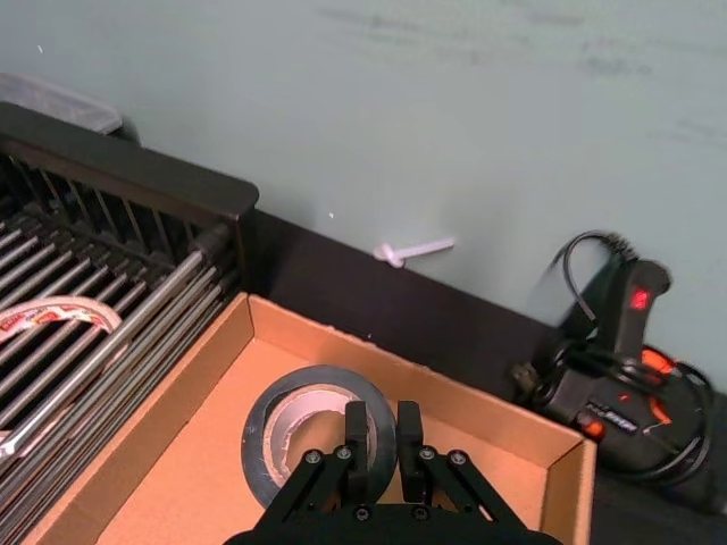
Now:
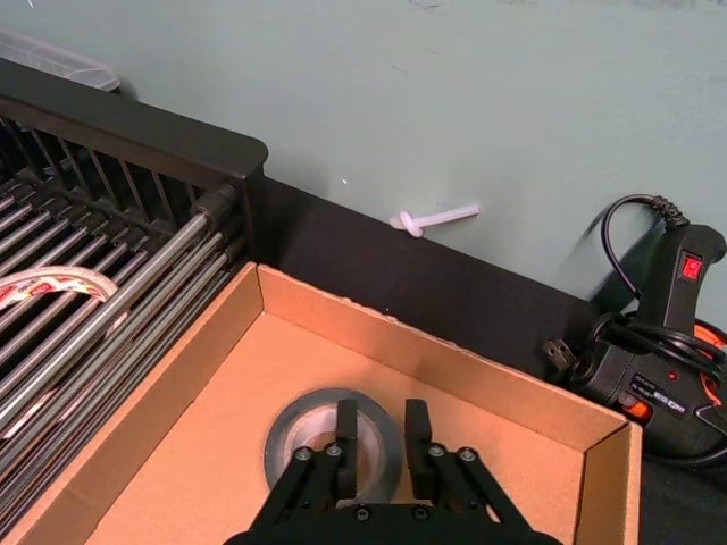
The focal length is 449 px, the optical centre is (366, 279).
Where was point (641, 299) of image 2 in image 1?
[598, 326]
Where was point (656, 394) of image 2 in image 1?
[609, 414]
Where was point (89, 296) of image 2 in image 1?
[92, 324]
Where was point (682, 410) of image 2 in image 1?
[633, 428]
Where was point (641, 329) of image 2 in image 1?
[595, 355]
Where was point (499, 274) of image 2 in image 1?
[473, 302]
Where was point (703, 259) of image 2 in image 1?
[650, 291]
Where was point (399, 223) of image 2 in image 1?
[381, 254]
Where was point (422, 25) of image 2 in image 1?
[398, 82]
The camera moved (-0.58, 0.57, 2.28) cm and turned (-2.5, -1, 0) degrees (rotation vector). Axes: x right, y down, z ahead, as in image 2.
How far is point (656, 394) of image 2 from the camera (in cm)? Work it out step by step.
Same point in image 1: (609, 414)
Lens distortion: small
Without the rotation = (609, 414) rotated by (2.5, 1, 0) degrees = (616, 394)
Disparity in x = 616 - 656 = -40 px
Pixels from centre = 616 - 366 = 250 px
Depth = (focal length * move right - pixels from centre * move ahead) / disparity = (449 * (-0.58) - 250 * 2.28) / (-40) = (-260.42 - 570) / (-40) = -830.42 / (-40) = 20.8 cm
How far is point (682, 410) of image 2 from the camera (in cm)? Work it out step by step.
Same point in image 1: (633, 428)
Lens distortion: small
Without the rotation = (633, 428) rotated by (2.5, 1, 0) degrees = (640, 408)
Disparity in x = 640 - 682 = -42 px
Pixels from centre = 640 - 366 = 274 px
Depth = (focal length * move right - pixels from centre * move ahead) / disparity = (449 * (-0.58) - 274 * 2.28) / (-42) = (-260.42 - 624.72) / (-42) = -885.14 / (-42) = 21.1 cm
